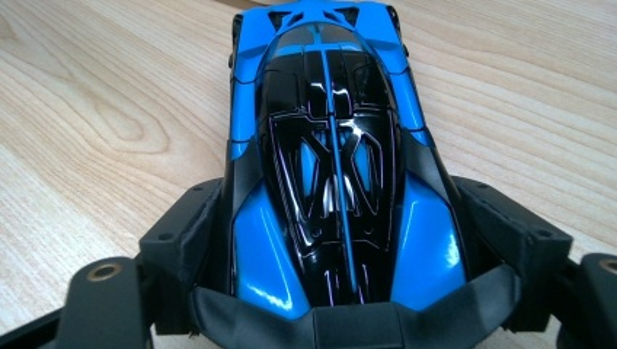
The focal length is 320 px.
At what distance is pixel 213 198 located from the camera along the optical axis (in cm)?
8.1

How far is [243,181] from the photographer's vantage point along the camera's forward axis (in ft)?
0.251

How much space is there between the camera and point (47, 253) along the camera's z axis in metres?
0.104

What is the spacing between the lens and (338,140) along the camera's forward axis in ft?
0.252

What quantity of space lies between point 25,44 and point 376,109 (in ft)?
0.602

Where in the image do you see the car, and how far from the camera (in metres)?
(331, 146), 0.076 metres

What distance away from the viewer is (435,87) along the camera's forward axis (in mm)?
139

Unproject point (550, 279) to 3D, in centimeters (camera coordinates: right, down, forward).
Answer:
(4.8, 2.1, 6.2)

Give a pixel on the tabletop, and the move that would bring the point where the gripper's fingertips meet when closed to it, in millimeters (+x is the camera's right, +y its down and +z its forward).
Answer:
(109,109), offset (-94, -37, 23)

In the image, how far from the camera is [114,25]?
0.165 m

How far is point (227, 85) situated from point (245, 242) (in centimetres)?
9.4

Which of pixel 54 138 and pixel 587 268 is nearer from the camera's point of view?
pixel 587 268

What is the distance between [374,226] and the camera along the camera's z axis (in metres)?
0.071

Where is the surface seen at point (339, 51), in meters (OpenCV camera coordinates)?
(0.009, -0.035, 0.090)

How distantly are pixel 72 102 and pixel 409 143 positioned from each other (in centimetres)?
14.4

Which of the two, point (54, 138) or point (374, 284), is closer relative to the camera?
point (374, 284)

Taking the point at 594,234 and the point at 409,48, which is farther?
the point at 409,48

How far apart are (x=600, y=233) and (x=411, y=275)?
8.4 cm

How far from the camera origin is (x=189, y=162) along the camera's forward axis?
0.121m
